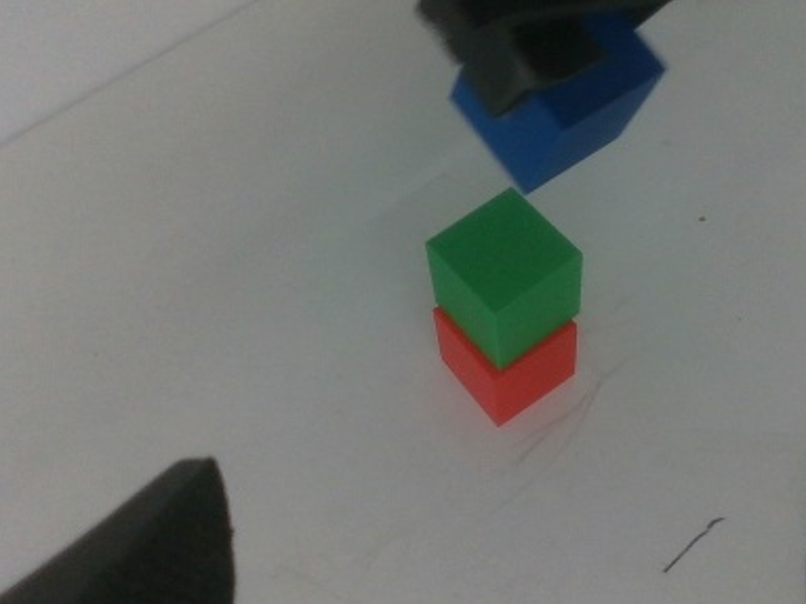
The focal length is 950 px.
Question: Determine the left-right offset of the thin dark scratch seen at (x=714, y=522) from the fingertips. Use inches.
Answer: 3.9 inches right

